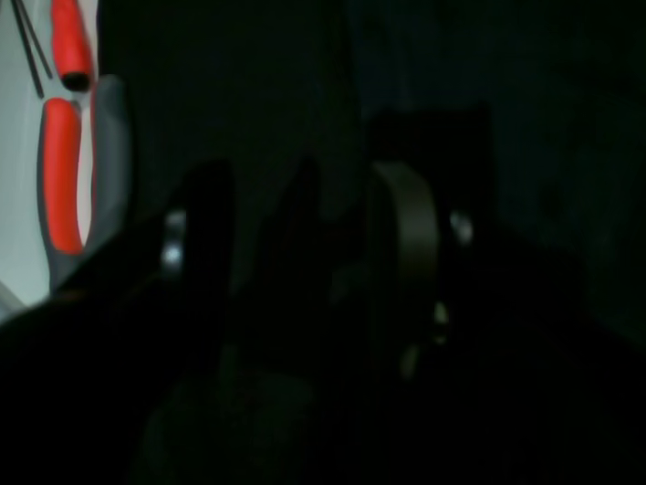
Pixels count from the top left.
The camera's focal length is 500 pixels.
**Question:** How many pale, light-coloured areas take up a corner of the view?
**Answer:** There is one, at the upper left.

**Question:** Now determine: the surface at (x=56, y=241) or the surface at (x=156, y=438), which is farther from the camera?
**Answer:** The surface at (x=56, y=241)

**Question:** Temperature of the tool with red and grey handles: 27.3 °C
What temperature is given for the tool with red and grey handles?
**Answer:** Its temperature is given as 27.3 °C.

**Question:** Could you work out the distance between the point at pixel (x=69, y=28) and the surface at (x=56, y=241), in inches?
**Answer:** 4.6 inches

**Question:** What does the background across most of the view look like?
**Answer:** Most of the view is a very dark, nearly black surface.

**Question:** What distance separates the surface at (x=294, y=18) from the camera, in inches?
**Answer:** 7.8 inches

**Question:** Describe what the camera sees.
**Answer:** The picture is mostly very dark, with blurry black gripper parts reaching in from the bottom. At the upper left, a pale area holds a tool with red and dark grey handles, along with another red item and some thin dark rods. Little else can be made out in the shadows.

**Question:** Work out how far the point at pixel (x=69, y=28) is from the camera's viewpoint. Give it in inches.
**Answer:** 10.3 inches

